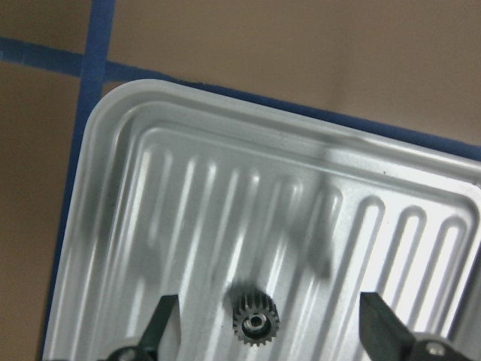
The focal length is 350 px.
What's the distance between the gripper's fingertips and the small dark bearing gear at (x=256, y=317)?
0.8 cm
